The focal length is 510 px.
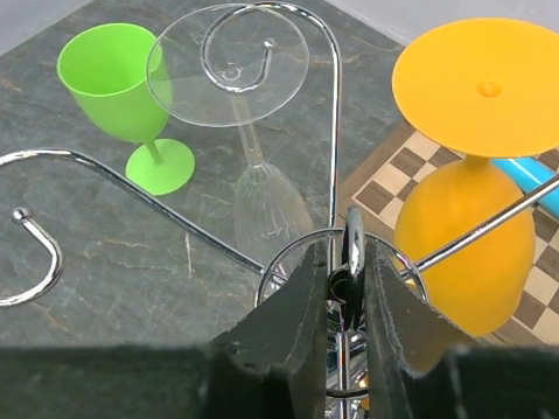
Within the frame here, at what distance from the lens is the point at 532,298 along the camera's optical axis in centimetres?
45.8

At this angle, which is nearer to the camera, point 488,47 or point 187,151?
point 488,47

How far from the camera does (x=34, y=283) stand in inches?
20.69

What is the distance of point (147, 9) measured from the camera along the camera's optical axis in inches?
28.21

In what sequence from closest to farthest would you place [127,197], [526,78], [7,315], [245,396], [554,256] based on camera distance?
[245,396], [526,78], [554,256], [7,315], [127,197]

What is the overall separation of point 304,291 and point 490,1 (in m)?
0.56

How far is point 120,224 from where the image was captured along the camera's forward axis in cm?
55.2

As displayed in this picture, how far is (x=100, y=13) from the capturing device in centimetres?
71.6

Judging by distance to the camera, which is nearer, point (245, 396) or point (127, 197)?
point (245, 396)

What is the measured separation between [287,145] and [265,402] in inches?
21.72

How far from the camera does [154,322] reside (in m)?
0.50

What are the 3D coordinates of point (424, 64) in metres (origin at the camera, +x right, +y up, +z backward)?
(0.057, 0.057, -0.191)

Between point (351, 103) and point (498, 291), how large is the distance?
1.328 ft

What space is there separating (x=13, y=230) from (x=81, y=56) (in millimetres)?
208

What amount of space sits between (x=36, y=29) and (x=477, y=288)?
686mm

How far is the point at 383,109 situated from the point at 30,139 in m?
0.41

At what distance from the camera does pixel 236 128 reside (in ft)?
1.99

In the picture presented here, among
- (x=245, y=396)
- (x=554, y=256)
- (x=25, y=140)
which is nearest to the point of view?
(x=245, y=396)

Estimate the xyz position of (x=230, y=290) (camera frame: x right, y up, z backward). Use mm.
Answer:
(-46, -79, -509)

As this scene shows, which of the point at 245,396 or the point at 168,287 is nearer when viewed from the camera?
the point at 245,396

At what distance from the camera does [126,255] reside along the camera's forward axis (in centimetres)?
53.4

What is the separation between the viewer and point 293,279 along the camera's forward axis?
113mm

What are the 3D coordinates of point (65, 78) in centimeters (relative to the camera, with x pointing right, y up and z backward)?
(-17.2, 10.7, -43.7)
